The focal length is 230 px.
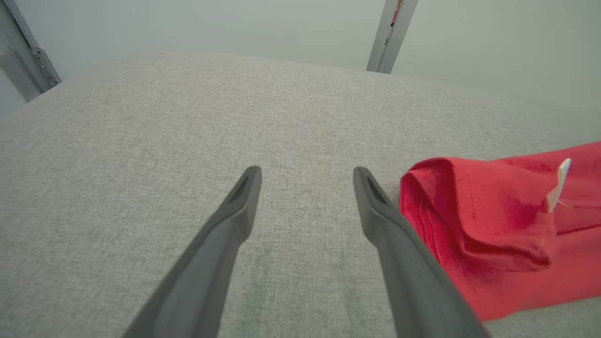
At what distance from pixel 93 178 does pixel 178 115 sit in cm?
9.2

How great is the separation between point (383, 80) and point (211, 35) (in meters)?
0.50

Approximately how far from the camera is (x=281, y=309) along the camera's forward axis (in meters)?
0.12

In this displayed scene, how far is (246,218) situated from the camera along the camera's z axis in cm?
8.1

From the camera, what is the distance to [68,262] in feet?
0.41

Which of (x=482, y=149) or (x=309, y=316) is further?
(x=482, y=149)

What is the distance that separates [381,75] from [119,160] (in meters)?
0.36

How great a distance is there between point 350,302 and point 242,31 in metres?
0.66

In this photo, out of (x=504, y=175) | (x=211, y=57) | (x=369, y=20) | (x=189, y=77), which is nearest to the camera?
(x=504, y=175)

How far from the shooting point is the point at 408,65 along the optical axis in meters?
0.66

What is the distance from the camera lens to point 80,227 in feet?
0.46

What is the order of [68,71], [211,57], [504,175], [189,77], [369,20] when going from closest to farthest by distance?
[504,175] < [189,77] < [211,57] < [369,20] < [68,71]

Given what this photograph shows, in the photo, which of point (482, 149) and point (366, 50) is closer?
point (482, 149)

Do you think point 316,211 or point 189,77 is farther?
point 189,77

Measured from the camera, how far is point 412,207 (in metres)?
0.17

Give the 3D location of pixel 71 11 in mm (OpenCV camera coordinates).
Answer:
(-619, -396, 566)

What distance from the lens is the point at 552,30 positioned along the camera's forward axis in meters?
0.57

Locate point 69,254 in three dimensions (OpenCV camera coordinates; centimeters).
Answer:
(-13.9, 5.7, 12.8)

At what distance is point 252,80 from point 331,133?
0.14m

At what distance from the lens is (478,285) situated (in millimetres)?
138

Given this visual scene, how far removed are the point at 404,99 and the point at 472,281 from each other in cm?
23.0

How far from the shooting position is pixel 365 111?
0.868 feet

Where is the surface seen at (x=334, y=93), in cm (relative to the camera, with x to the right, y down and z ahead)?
(4.2, -8.4, 29.0)
